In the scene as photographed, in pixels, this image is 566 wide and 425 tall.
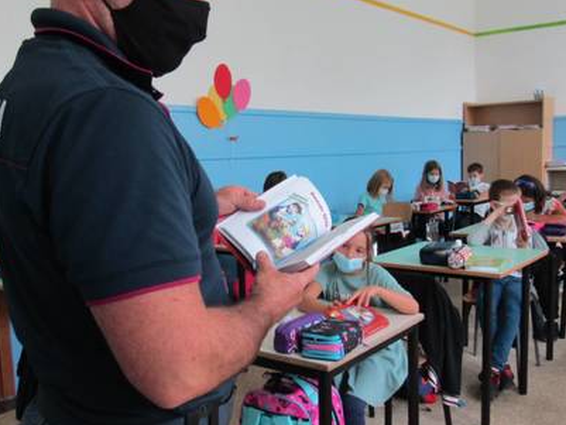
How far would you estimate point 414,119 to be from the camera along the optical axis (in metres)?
7.19

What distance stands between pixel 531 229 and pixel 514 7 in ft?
17.5

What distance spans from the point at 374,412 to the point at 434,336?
0.67 meters

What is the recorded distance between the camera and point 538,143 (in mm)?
7506

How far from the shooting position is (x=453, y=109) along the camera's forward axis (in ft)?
26.4

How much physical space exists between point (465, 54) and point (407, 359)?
670 centimetres

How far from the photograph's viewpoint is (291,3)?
214 inches

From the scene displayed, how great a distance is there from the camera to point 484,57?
27.2 ft

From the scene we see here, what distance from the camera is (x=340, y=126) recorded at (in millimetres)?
6030

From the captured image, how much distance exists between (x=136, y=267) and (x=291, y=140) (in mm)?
4891

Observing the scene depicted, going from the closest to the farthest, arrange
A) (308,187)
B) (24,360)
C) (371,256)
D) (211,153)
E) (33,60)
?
(33,60)
(24,360)
(308,187)
(371,256)
(211,153)

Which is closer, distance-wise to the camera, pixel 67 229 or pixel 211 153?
pixel 67 229

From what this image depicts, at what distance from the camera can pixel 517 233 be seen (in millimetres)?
3661

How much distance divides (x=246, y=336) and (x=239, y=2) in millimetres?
4595

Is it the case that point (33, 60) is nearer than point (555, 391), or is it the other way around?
point (33, 60)

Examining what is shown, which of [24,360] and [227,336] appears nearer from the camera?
[227,336]

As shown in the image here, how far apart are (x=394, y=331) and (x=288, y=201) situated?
110 cm

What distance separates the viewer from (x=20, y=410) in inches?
39.1

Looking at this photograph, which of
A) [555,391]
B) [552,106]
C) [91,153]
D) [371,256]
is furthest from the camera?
[552,106]

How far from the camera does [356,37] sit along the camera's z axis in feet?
20.4

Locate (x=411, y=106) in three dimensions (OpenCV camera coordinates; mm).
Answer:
(1503, -1237, 7191)

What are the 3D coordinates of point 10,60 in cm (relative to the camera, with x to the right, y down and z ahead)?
(-150, -84, 341)

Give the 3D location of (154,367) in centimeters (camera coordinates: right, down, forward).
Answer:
(-14, 16, 64)
